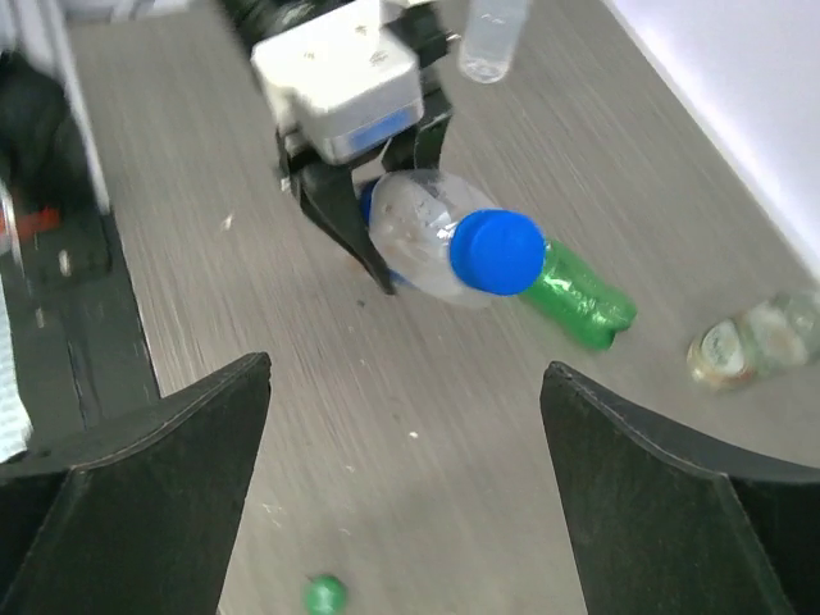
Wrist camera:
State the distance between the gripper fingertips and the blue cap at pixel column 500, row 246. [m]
About 0.064 m straight-line.
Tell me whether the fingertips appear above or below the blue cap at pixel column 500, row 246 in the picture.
The fingertips appear below the blue cap at pixel column 500, row 246 in the picture.
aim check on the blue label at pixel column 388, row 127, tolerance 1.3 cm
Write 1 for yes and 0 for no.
0
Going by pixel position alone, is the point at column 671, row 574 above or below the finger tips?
The point at column 671, row 574 appears below the finger tips in the image.
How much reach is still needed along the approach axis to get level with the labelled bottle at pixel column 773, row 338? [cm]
Close to 16.5 cm.
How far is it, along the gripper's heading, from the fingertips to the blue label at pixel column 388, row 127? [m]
0.086 m ahead.
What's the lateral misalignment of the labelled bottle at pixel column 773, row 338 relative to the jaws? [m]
About 0.303 m to the right, I think.
